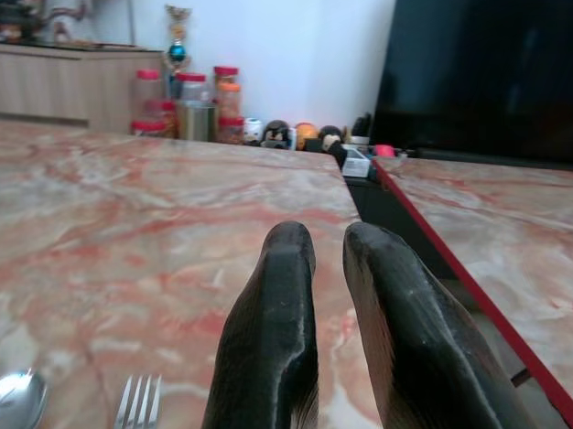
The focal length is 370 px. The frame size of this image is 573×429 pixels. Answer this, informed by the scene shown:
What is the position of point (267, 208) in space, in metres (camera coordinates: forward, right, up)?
(0.541, -0.028, 0.009)

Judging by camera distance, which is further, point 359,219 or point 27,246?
point 359,219

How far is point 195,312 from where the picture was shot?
12.58 inches

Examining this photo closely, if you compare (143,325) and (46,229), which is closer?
(143,325)

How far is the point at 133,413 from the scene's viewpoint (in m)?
0.229

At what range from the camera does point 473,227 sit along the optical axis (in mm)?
547

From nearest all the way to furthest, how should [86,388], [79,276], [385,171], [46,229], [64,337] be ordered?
[86,388], [64,337], [79,276], [46,229], [385,171]

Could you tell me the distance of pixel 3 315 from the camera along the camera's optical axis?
29.6cm

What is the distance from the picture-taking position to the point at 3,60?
90.1 centimetres

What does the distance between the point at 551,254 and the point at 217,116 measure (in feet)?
3.410

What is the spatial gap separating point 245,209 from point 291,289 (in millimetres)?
468

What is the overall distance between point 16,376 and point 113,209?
11.66 inches

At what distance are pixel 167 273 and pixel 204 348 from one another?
110 millimetres

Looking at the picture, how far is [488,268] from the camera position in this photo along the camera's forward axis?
0.439 metres

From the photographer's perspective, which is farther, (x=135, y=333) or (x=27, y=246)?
(x=27, y=246)

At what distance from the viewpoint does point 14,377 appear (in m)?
0.218

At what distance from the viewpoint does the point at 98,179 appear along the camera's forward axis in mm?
580

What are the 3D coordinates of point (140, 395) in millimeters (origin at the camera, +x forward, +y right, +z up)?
(241, -96, -118)

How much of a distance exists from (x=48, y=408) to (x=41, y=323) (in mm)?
86

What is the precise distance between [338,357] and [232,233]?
0.219 metres

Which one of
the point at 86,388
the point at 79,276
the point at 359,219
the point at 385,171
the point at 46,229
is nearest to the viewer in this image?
the point at 86,388

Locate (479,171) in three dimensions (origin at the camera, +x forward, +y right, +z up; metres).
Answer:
(0.862, 0.454, 0.101)

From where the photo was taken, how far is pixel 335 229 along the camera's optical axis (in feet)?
1.634
